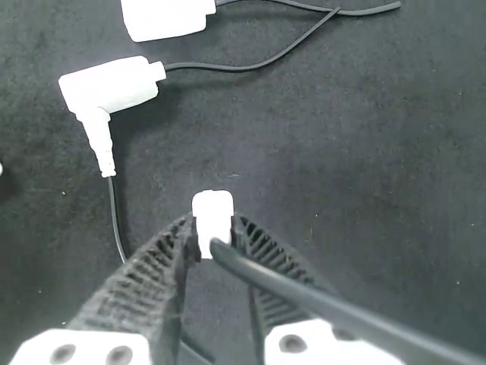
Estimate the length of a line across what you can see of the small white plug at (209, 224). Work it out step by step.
Actual size ≈ 1.3 cm
Endpoints: (196, 224), (231, 224)
Size in the image = 231 - 196 = 35 px
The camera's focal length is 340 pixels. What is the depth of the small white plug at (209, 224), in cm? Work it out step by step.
Depth = focal length · actual size / size in the image = 340 · 1.3 / 35 = 12.6 cm
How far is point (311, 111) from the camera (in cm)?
22.3
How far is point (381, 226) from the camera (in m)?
0.217
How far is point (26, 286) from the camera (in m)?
0.194
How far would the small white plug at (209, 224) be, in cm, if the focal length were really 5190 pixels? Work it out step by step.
Depth = focal length · actual size / size in the image = 5190 · 1.3 / 35 = 192.8 cm
